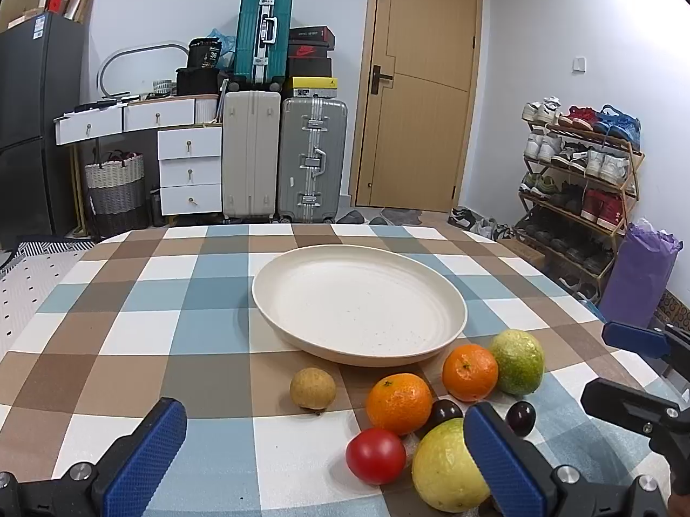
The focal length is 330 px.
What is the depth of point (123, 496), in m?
0.06
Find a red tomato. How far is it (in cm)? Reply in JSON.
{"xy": [376, 457], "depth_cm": 14.8}
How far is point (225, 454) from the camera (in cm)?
16.3
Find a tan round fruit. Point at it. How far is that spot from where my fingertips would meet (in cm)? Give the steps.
Where the fingertips would meet: pixel (324, 393), depth ≈ 13.1 cm
Tan round fruit: pixel (313, 387), depth ≈ 19.0 cm
Ahead = object depth - fingertip depth = 19.0 - 13.1 = 5.9 cm
Right of the fingertips ≈ -0.7 cm
Down from the fingertips ≈ 1.2 cm
Straight-line distance = √(ahead² + right² + down²) = √(5.9² + (-0.7)² + 1.2²) = 6.1 cm
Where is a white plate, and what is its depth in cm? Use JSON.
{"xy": [349, 304], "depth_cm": 30.4}
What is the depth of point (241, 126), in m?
1.61
